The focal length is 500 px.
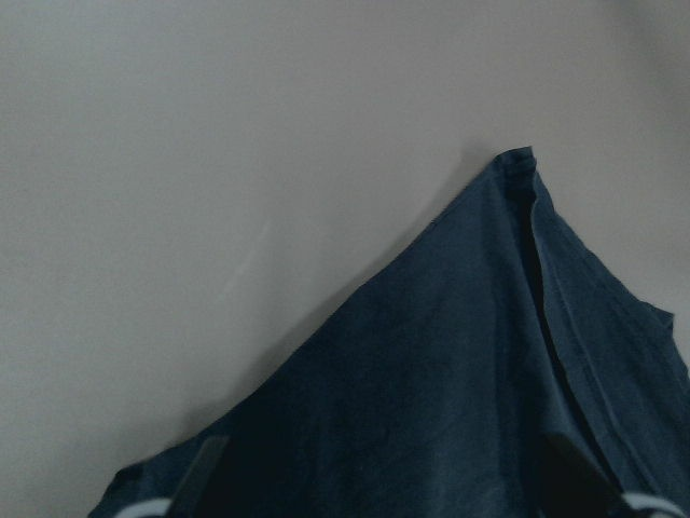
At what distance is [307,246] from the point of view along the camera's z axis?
0.969 feet

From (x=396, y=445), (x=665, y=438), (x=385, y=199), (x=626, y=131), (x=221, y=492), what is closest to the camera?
(x=221, y=492)

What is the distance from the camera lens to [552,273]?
0.380 m

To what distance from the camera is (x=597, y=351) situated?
1.266 ft

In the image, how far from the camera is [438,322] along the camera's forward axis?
0.319m

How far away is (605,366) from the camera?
0.386 metres

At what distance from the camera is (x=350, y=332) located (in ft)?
0.986

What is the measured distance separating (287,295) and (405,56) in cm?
20.8

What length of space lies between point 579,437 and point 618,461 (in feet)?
0.131

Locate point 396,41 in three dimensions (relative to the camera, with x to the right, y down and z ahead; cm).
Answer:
(3.7, -16.3, 37.1)

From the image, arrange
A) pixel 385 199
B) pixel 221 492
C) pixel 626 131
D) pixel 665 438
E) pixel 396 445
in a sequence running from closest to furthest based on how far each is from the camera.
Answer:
pixel 221 492
pixel 396 445
pixel 385 199
pixel 665 438
pixel 626 131

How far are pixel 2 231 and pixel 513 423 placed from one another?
12.47 inches

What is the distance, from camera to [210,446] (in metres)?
0.129

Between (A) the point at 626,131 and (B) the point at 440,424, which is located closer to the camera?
(B) the point at 440,424

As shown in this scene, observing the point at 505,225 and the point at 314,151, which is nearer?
the point at 314,151

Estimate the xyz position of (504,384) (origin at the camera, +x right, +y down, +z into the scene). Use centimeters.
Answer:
(10.7, 8.3, 33.8)

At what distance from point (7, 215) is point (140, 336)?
81mm

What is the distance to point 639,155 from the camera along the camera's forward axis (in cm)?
49.9

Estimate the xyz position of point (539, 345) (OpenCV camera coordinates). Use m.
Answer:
(0.131, 0.057, 0.339)

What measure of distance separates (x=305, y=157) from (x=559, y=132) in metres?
0.252

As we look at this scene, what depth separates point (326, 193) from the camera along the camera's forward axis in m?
0.311

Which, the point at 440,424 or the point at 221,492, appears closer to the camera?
the point at 221,492

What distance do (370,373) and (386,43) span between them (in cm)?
23.7
